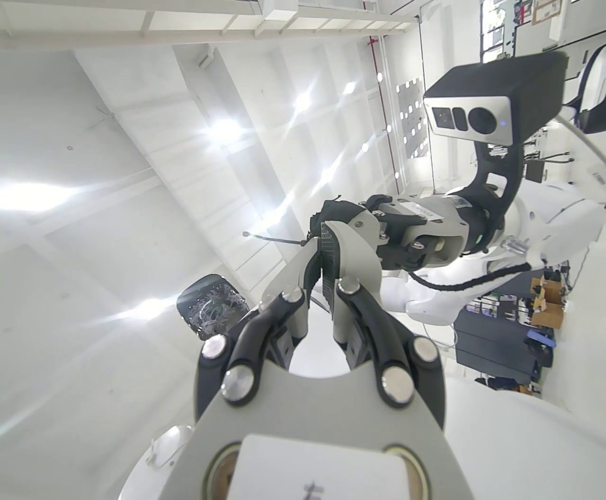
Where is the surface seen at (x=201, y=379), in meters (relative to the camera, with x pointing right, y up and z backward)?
(-0.036, -0.044, -0.064)

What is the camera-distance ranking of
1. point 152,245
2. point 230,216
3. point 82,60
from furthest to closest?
point 230,216, point 152,245, point 82,60

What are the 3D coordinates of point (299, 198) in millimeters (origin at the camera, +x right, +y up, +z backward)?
(-396, 651, -3859)

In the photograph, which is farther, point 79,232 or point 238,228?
point 238,228

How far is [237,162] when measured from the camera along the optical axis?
302.1cm

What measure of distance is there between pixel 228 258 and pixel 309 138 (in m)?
2.63

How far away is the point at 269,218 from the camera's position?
340.7cm

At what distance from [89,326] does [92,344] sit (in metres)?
0.18

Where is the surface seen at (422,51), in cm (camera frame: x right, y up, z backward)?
(245.0, 442.2, -512.5)

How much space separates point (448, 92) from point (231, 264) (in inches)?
123.23

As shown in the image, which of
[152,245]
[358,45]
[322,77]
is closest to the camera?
[152,245]

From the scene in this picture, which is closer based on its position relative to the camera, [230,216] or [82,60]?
[82,60]

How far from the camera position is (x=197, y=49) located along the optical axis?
2576 mm

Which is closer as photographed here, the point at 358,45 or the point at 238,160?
the point at 238,160

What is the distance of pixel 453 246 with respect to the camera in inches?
7.05

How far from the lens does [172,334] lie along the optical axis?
2628 millimetres

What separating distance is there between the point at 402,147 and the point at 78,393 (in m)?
7.79

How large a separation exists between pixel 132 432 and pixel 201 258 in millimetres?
2062

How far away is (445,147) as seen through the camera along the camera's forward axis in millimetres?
5888

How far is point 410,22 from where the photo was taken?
4.89m

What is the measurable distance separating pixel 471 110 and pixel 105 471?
4.14 metres

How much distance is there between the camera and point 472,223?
0.19 metres

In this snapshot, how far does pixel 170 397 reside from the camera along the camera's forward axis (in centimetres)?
264.7
